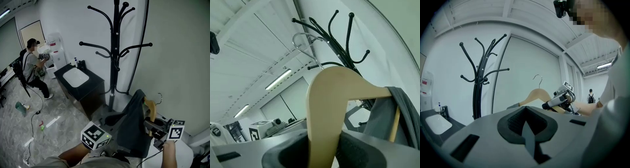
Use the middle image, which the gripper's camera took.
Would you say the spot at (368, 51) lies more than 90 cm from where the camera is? nope
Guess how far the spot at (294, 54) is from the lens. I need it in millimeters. 2762 mm
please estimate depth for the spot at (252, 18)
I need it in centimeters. 108.5 cm
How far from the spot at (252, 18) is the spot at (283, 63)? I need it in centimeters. 176.2 cm
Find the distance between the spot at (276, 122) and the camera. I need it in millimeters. 251 mm
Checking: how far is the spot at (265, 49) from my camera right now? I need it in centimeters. 191.3 cm
